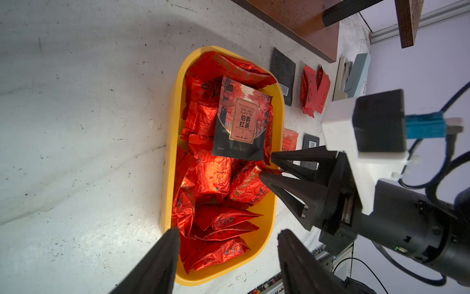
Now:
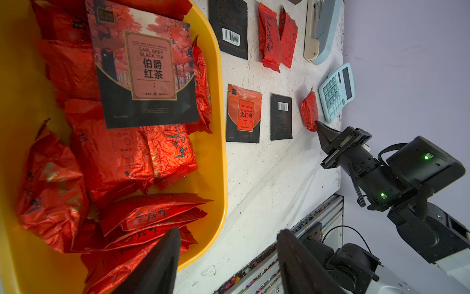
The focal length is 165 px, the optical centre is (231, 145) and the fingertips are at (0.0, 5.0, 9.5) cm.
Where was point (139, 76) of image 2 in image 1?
[236, 125]
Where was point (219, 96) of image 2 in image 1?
[279, 142]
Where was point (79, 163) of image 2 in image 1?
[194, 177]
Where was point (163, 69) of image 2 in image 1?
[250, 122]
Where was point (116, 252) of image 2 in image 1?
[205, 243]
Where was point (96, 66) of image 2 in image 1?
[216, 116]
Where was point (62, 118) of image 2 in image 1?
[186, 146]
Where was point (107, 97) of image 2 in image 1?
[217, 135]
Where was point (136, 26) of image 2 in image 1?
[242, 95]
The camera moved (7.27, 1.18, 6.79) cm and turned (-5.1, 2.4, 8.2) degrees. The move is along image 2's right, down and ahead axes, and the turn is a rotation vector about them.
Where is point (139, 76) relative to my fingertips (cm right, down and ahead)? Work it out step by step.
Same point in image 1: (236, 125)
Lens distortion: small
With the camera's turn undone = (236, 125) rotated by (5.1, -2.4, -8.2) degrees = (225, 110)
Parallax in x = 225 - 139 = 86 px
Pixels from centre = 225 - 231 = -6 px
Depth = (focal length · move right - pixels from centre · move ahead) / parallax = (165 · 7.27 - (-6) · 6.79) / 86 = (1199.55 - (-40.74)) / 86 = 1240.29 / 86 = 14.4 cm
Right of the camera ≈ -8.0 cm
Down from the camera ≈ -5.6 cm
Offset = (right, down, depth) - fingertips = (-8.0, -5.6, 14.4) - (0.0, 5.0, 9.5) = (-8.0, -10.6, 4.9) cm
Is that point where the fingertips would close? no
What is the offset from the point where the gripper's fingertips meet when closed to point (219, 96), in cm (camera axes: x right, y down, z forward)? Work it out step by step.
Same point in image 1: (279, 142)
Lens distortion: small
With the camera's turn undone = (279, 142) rotated by (5.1, -2.4, -8.2) degrees = (270, 121)
Parallax in x = 270 - 219 = 51 px
Pixels from centre = 270 - 231 = 39 px
Depth = (focal length · move right - pixels from centre · move ahead) / parallax = (165 · 7.27 - 39 · 6.79) / 51 = (1199.55 - 264.81) / 51 = 934.74 / 51 = 18.3 cm
Right of the camera ≈ -1.3 cm
Down from the camera ≈ -5.0 cm
Offset = (right, down, depth) - fingertips = (-1.3, -5.0, 18.3) - (0.0, 5.0, 9.5) = (-1.3, -10.0, 8.8) cm
Is that point where the fingertips would close? no
